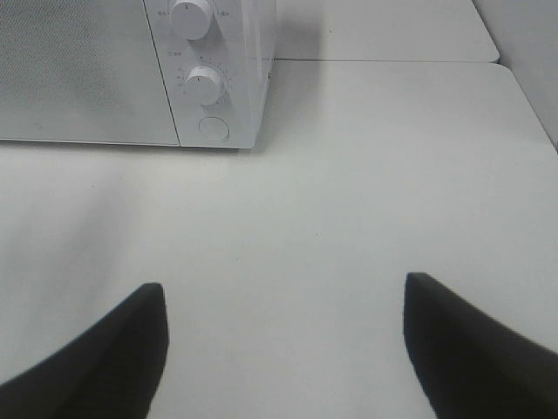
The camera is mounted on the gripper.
Compute the depth of the spot at x=83, y=48 in camera coordinates.
44.6 centimetres
Compute the depth of the spot at x=456, y=105 in camera coordinates.
60.8 centimetres
Compute the depth of the spot at x=33, y=297 in camera coordinates.
41.5 centimetres
Compute the depth of the spot at x=211, y=101 in camera coordinates.
46.4 centimetres
Compute the depth of the spot at x=529, y=167 in camera coordinates.
51.8 centimetres
